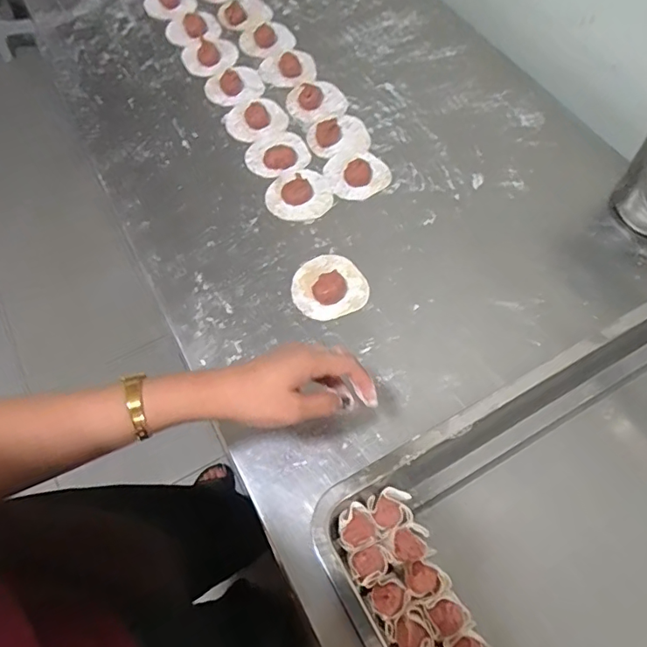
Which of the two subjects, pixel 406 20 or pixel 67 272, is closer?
pixel 406 20

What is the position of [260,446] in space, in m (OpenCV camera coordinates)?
(-0.062, 0.120, 0.499)

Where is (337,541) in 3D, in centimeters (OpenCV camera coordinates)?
(1.2, 18.6, 43.5)

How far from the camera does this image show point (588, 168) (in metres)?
0.654

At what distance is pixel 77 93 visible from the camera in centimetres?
72.7

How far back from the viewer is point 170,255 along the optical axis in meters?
0.603

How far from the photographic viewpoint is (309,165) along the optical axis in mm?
650

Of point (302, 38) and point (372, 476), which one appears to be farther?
point (302, 38)

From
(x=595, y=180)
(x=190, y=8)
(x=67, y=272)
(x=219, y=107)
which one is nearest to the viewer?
(x=595, y=180)

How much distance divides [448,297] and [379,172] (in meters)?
0.196

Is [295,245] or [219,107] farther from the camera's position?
[219,107]

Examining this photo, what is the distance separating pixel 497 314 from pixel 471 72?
1.272 feet

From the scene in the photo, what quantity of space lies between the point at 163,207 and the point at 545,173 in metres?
0.487

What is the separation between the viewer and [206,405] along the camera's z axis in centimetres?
37.6

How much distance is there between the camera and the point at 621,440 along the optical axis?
0.504 m

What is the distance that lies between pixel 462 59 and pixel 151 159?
0.467 meters

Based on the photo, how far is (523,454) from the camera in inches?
19.30

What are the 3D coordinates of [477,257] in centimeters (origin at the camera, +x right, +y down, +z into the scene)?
(17.8, -7.6, 58.6)

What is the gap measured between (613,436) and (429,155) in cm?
39.4

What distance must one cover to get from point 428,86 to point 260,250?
0.355 metres

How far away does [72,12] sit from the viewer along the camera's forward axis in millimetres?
796

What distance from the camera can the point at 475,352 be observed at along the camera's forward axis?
53.7cm

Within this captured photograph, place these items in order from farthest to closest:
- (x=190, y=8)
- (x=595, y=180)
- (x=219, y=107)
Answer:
(x=190, y=8), (x=219, y=107), (x=595, y=180)
